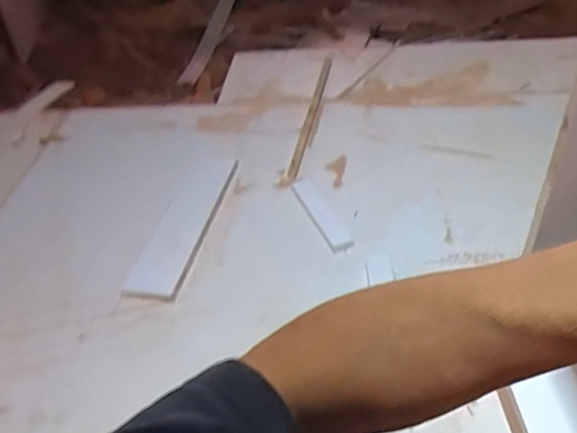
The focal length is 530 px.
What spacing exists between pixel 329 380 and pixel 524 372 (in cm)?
9.9

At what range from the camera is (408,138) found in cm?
112.7

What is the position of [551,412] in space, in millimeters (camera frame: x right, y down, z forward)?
(310, 231, 602)

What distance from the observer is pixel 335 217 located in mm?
1003

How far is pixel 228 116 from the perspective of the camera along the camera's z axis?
1267 mm

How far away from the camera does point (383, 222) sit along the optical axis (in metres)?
0.983

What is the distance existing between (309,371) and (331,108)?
1.046 m

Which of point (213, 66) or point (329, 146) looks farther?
point (213, 66)

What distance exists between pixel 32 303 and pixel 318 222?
19.74 inches

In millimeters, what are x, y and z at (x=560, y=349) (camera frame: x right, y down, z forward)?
(124, 61, 232)

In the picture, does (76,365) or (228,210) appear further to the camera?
(228,210)

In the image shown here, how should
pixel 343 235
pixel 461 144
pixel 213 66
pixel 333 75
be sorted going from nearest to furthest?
pixel 343 235 < pixel 461 144 < pixel 333 75 < pixel 213 66

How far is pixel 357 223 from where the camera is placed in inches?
38.95

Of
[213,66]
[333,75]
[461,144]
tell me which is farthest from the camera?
[213,66]

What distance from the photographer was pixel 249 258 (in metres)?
0.952

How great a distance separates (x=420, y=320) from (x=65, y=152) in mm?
1233

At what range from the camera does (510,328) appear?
0.791 ft

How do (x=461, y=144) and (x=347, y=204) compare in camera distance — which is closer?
(x=347, y=204)

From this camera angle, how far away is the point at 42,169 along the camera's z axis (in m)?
1.319

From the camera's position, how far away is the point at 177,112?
51.47 inches

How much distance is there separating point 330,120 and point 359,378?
983 mm

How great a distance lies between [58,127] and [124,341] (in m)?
0.683

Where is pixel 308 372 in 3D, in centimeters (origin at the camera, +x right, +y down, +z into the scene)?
(1.1, 8.6, 28.8)
